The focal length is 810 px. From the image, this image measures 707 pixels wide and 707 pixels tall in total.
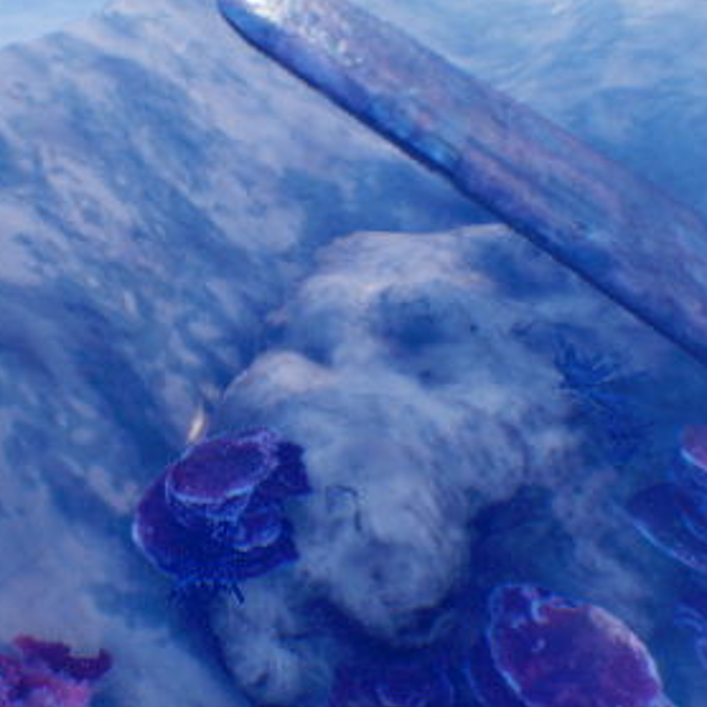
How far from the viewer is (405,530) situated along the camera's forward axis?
18.3 feet

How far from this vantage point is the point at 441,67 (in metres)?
7.34

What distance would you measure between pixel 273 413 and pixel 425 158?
2.26m

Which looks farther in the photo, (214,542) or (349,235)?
(349,235)

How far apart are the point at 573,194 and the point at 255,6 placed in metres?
3.07

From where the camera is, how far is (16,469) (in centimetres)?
568

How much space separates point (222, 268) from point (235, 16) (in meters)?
2.54

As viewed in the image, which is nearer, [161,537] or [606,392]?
[161,537]

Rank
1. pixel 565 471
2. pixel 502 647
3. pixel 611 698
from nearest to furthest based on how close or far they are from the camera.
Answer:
pixel 611 698, pixel 502 647, pixel 565 471

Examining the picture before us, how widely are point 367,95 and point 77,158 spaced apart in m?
2.74

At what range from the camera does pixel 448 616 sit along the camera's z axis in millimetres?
5850

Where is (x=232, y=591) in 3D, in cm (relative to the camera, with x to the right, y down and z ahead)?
(-89, 162, 589)

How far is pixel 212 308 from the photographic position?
729 cm

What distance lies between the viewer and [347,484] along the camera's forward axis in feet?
19.0

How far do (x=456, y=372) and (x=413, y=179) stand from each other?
9.47 ft

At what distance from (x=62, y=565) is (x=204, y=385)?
1924 mm

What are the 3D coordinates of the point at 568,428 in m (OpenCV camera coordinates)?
(1.55, 0.51, 6.83)

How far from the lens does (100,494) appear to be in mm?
6084

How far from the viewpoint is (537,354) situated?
283 inches

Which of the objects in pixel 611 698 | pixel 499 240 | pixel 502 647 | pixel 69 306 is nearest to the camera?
pixel 611 698

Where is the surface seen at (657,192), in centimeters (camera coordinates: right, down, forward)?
(283, -163, 850)

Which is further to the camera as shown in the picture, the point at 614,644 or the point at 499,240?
the point at 499,240

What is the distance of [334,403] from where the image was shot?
6.45 meters
